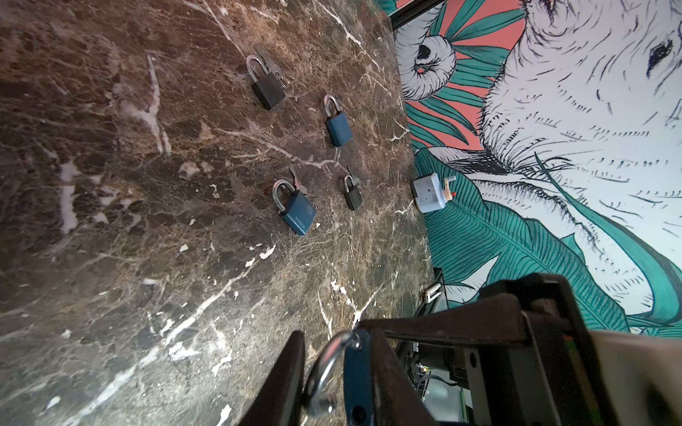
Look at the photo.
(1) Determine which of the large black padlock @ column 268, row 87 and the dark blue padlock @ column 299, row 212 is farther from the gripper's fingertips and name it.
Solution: The large black padlock
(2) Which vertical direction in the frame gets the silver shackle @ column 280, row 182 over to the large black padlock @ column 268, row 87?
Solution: Up
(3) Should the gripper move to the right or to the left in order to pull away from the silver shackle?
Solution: Right
